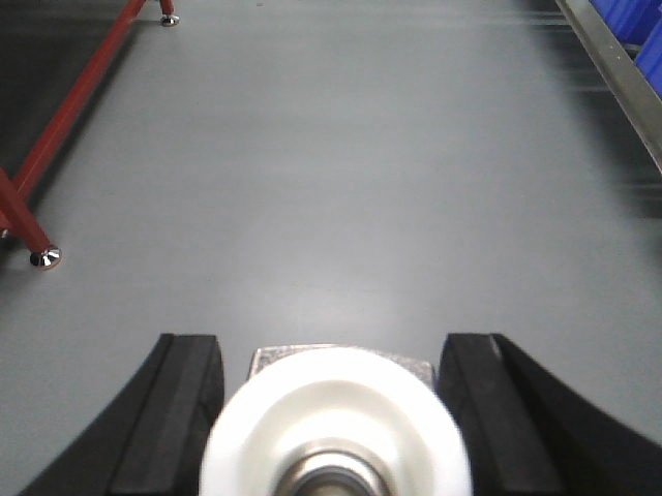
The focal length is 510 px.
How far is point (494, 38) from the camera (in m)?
2.308
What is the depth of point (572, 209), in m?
1.600
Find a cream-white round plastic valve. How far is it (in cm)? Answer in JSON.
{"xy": [345, 402], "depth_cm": 11.0}
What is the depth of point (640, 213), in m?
1.597
